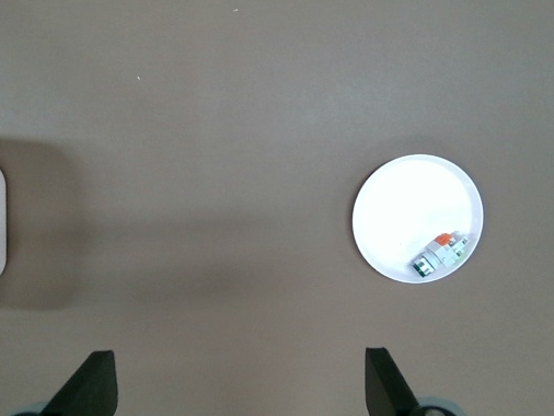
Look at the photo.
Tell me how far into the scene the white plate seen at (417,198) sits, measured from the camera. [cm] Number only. 61
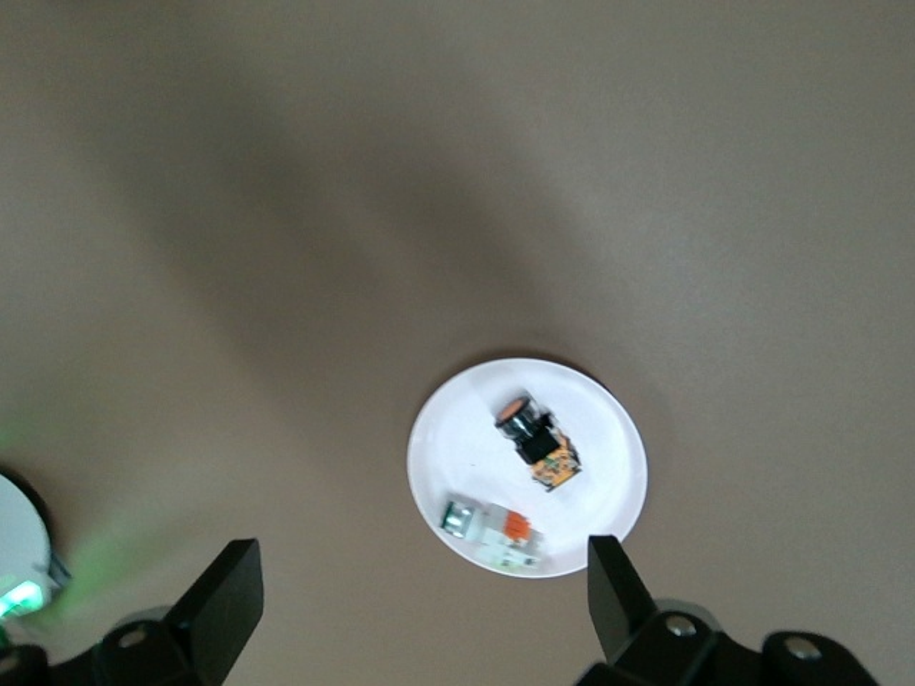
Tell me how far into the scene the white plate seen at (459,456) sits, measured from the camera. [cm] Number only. 45
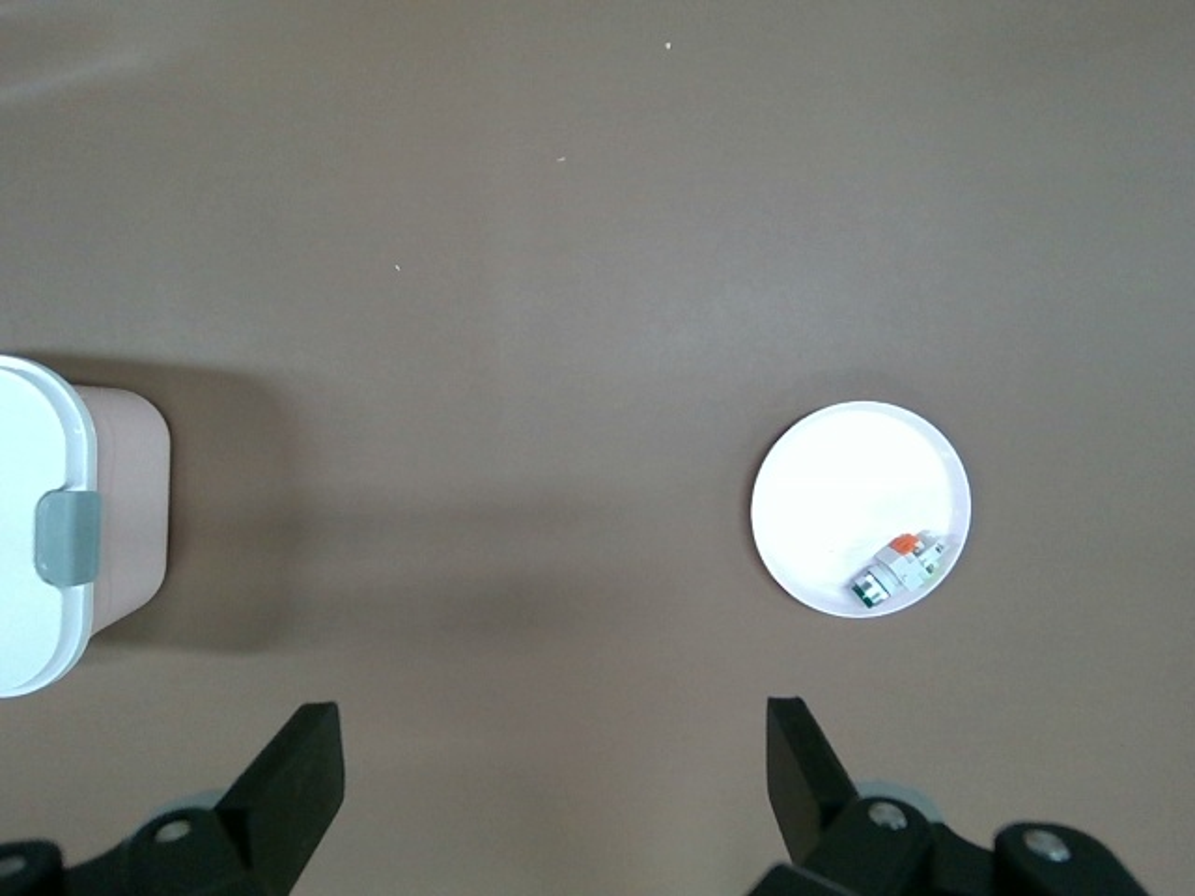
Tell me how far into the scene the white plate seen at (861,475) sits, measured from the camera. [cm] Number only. 62
